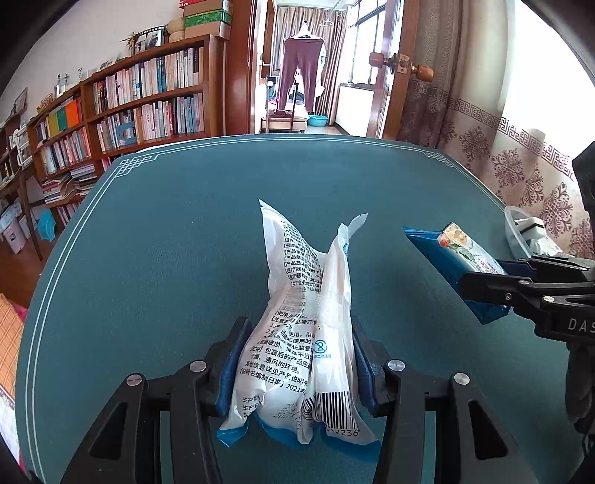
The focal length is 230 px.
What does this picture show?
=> A pair of black gripper jaws holds a white printed plastic package over a dark green table, with bookshelves and a doorway in the background.
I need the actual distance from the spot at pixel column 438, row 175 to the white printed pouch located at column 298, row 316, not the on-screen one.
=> ~16.3 inches.
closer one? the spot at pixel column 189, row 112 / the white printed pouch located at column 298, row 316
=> The white printed pouch located at column 298, row 316.
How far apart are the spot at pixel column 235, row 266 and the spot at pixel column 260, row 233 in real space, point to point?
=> ~1.7 inches.
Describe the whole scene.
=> In a home, a black gripper holds a white plastic package with printed text above a dark green table, while another black gripper at the right holds a blue packet. Wooden bookshelves full of books stand along the left wall, and a patterned curtain hangs on the right. Through an open door at the back, clothes can be seen hanging in a bright room.
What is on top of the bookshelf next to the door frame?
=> A stack of boxes is on top of the bookshelf there.
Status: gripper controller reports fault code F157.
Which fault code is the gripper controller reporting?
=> The gripper controller is reporting fault code F157.
